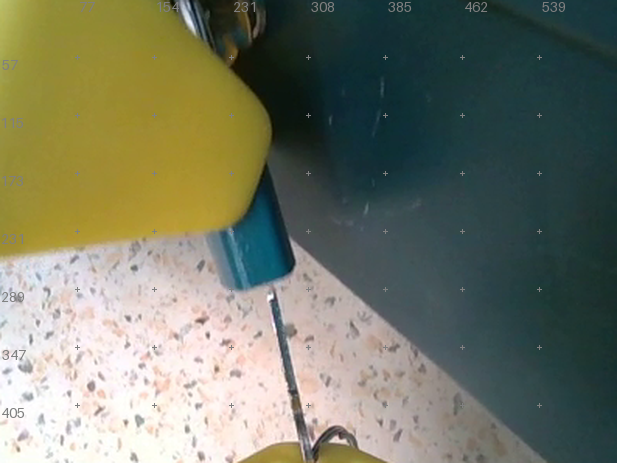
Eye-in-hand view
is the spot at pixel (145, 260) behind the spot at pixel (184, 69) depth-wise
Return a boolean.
true
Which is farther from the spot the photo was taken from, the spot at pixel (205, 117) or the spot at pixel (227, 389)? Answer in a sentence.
Of the spot at pixel (205, 117) and the spot at pixel (227, 389), the one sitting further away is the spot at pixel (227, 389).
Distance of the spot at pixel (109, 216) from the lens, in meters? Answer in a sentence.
The depth of the spot at pixel (109, 216) is 0.06 m.
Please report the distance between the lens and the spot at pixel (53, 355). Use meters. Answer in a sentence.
From the viewpoint of this photo, the spot at pixel (53, 355) is 0.16 m away.
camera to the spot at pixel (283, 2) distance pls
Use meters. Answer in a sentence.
In this image, the depth of the spot at pixel (283, 2) is roughly 0.07 m.
